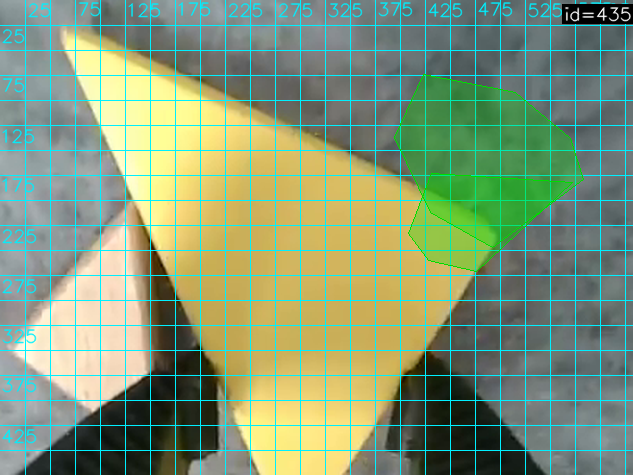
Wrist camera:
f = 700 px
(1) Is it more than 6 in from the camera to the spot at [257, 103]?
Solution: no
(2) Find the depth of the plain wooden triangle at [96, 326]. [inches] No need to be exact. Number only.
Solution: 4
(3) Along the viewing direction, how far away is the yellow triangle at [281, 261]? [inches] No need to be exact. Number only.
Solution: 4
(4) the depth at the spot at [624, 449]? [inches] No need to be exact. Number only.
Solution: 5
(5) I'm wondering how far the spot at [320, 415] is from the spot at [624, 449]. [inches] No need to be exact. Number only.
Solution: 2
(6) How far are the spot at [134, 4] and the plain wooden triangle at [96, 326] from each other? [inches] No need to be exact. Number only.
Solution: 2
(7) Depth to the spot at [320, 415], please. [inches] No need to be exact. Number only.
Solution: 5
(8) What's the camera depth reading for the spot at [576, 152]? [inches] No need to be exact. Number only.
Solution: 4
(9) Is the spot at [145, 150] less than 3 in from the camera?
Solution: no
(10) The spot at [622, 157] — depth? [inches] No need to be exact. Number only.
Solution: 4
